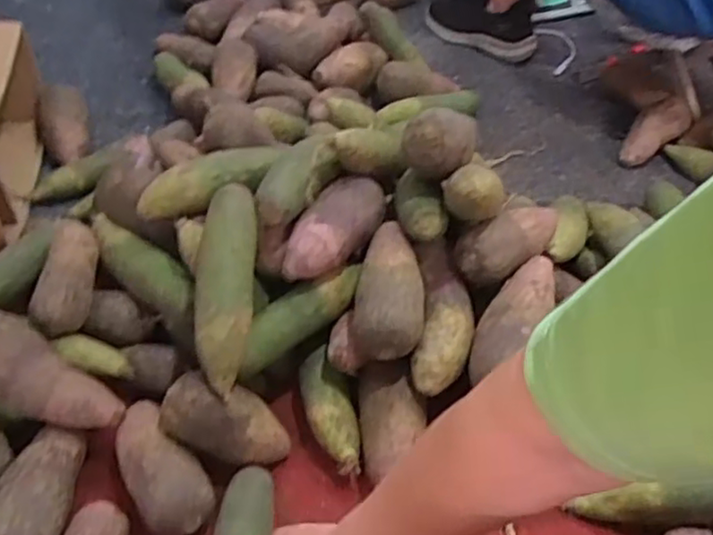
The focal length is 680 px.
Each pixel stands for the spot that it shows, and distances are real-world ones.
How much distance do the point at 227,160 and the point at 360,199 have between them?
16.9 cm

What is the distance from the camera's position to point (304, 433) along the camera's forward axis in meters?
0.710

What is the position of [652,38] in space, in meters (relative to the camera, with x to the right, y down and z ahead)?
(0.455, -0.352, 1.047)

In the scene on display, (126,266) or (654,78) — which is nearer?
(126,266)

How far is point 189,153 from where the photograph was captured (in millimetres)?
845

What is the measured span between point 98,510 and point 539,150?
2.801ft

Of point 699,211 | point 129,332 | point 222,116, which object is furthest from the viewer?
point 222,116

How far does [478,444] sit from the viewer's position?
341 millimetres

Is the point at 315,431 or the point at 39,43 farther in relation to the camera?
the point at 39,43

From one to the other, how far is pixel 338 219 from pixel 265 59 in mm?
558

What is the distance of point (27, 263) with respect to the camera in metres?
0.789

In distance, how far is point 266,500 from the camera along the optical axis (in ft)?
2.092

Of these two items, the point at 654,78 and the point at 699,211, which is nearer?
the point at 699,211

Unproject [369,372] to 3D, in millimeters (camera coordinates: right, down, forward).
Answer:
(14, 115, 735)

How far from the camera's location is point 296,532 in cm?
50.5

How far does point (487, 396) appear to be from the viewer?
339mm

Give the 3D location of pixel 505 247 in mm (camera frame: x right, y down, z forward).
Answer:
(161, -21, 731)

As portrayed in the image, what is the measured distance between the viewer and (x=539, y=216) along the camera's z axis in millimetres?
781

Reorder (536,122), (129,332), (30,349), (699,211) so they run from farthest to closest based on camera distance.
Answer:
(536,122) → (129,332) → (30,349) → (699,211)

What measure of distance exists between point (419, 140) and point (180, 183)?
275mm

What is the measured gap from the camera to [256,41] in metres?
1.198

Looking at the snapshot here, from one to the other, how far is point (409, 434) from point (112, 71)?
94.9cm

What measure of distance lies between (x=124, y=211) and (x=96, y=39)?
2.091ft
